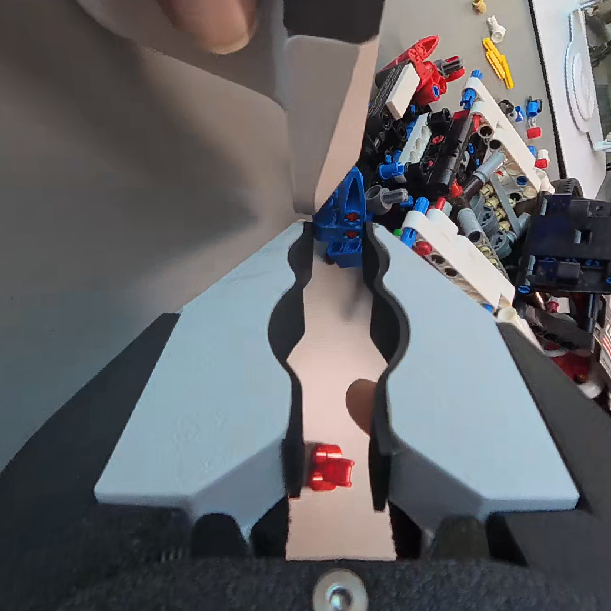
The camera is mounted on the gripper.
[request] How far back from the lens is point (208, 22)? In centimetres, please. Return JSON.
[reply] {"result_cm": 7.3}
[request] Judge whether point (423, 33) lies more than 32 centimeters away from the camera. Return JSON.
[reply] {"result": false}
[request] If I'm looking through this camera, how far away is point (259, 29)? In centimetres, please. Return JSON.
[reply] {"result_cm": 8.3}
[request] Report the depth value at point (72, 323). In centimetres, please. Return JSON.
[reply] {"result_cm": 11.5}
[request] distance camera point (534, 80)
In centimetres, please. Return JSON.
[reply] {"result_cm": 34.7}
[request] Farther one, point (582, 85) or point (245, 132)? Return JSON.
[reply] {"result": "point (582, 85)"}
